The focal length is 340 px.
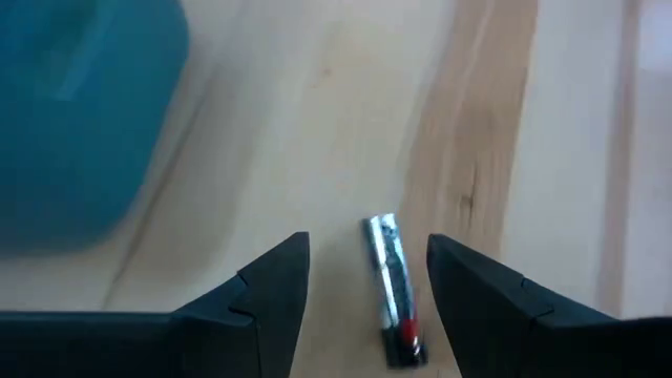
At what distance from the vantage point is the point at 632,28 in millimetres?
148

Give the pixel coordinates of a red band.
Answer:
(408, 331)

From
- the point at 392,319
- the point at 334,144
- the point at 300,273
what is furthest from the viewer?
the point at 334,144

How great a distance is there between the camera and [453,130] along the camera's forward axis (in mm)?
138

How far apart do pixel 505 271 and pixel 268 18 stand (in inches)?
5.78

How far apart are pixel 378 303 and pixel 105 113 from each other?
0.11 m

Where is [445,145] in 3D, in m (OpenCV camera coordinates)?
(0.043, -0.019, 0.136)

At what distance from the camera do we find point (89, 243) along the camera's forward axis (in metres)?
0.13

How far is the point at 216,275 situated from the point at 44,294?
0.212ft

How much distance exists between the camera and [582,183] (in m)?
0.13

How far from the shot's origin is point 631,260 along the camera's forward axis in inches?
4.72

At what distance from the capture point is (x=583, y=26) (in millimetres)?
149

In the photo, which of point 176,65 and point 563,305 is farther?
point 176,65

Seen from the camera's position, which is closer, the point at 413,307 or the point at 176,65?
the point at 413,307

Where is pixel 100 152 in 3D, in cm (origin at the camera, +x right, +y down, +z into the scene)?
(-7.4, -1.2, 10.4)

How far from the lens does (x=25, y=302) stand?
4.89 inches

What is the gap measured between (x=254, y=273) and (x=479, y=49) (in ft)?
0.44

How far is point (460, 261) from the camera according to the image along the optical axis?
0.08 metres
